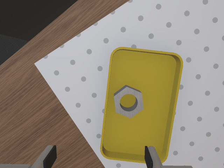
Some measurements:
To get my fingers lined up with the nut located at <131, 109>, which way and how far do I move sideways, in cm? 3.3 centimeters to the right, approximately.
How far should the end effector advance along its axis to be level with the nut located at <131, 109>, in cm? It's 11.9 centimeters.
